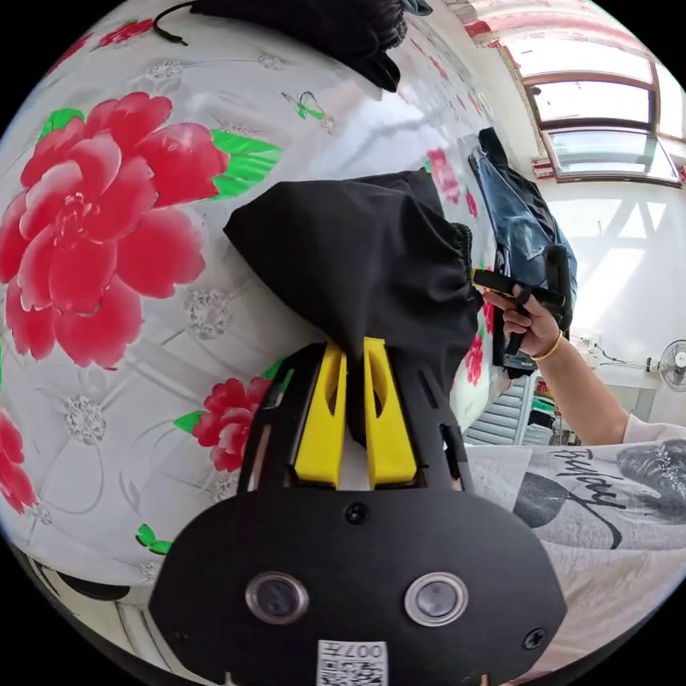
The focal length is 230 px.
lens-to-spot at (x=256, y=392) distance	7 inches
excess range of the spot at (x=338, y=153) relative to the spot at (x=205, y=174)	3 inches
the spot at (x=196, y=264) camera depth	6 inches
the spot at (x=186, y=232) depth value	5 inches
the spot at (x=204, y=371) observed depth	6 inches
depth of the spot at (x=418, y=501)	2 inches
